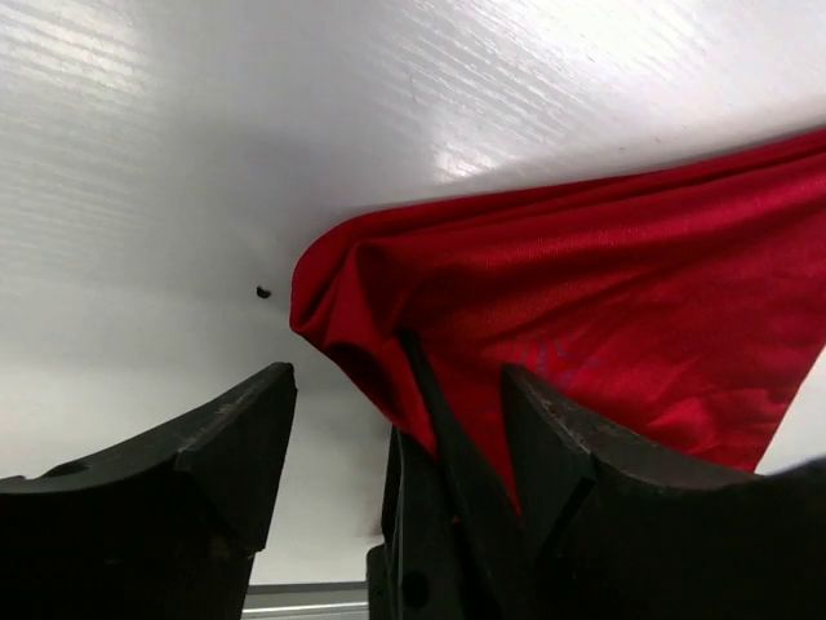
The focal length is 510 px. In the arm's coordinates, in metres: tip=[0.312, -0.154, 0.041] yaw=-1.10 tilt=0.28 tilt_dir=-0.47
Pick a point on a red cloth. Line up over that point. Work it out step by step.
Red cloth: pixel (661, 293)
Spot straight below the gripper: (388, 341)
Offset right in the image ≈ 0.109 m
Offset up in the image ≈ -0.012 m, after correcting for the viewing angle (in raw pixels, the point is above the landing spot)
Image right, in the arm's axes = (cos(yaw), sin(yaw)) = (cos(-1.10), sin(-1.10)) = (0.454, -0.891)
Image up, in the arm's axes = (-sin(yaw), cos(yaw)) = (0.891, 0.454)
Move = offset right × image right + offset up × image up = 0.109 × (0.454, -0.891) + (-0.012) × (0.891, 0.454) = (0.039, -0.103) m
New position = tip + move = (0.312, -0.154) + (0.039, -0.103) = (0.351, -0.257) m
Length of the move = √(0.039² + (-0.103)²) = 0.110 m
Lined up to begin with (within 0.02 m)? 0.110 ≥ 0.02, so no
